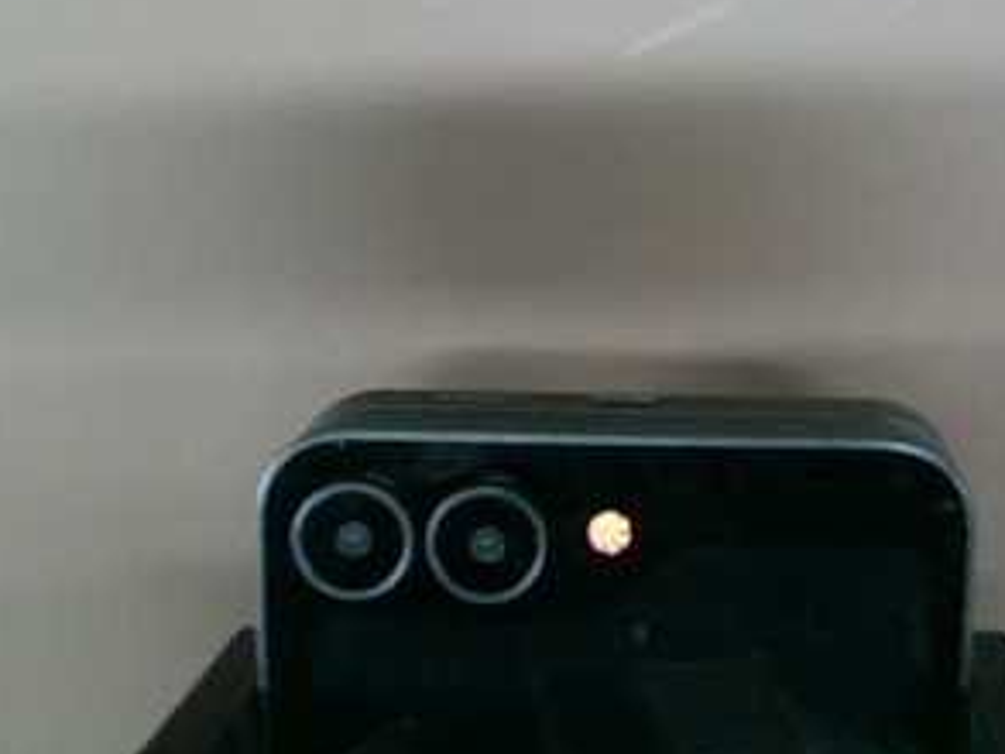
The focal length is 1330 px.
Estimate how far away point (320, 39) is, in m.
0.181
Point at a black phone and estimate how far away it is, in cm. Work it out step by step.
Pixel: (615, 663)
Edge pixels: (265, 690), (962, 690)
Span in the image = 962 - 265 = 697 px
Physical span ≈ 7.0 cm
Distance = focal length × physical span / span in the image = 1330 × 7.0 / 697 = 13.4 cm
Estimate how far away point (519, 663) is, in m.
0.132
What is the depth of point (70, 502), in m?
0.192
